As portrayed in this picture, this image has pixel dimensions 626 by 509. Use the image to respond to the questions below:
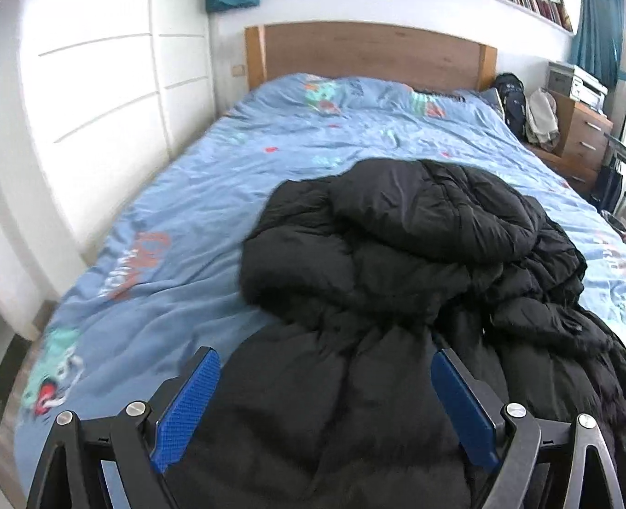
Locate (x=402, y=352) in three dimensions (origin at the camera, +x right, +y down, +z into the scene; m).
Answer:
(0.081, 0.089, 0.238)

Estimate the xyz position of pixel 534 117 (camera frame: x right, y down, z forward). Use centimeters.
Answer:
(139.3, -90.9, 124.4)

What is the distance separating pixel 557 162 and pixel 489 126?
688mm

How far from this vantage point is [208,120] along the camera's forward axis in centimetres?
162.6

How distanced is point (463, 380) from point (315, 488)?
0.520 ft

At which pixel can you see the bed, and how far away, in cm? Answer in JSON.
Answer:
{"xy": [209, 178], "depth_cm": 65.2}

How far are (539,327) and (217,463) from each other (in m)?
0.332

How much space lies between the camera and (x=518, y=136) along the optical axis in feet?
4.387

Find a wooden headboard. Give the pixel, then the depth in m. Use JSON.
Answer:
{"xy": [366, 49], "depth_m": 1.356}

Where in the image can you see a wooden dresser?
(582, 132)

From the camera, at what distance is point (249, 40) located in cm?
135.2

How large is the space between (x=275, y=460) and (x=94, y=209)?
0.968 meters

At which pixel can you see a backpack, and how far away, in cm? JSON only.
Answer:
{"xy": [513, 100], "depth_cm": 124.0}

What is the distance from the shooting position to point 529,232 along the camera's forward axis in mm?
273

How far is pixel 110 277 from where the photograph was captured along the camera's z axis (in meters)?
0.418

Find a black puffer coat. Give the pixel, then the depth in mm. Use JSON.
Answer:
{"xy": [412, 271], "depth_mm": 277}

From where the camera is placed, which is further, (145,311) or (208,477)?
(145,311)

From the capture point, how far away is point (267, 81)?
60.31 inches

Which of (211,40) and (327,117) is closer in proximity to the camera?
(327,117)

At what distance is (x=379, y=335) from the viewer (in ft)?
0.882

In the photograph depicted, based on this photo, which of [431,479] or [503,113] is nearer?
[431,479]

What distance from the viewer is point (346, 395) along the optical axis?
0.212 metres
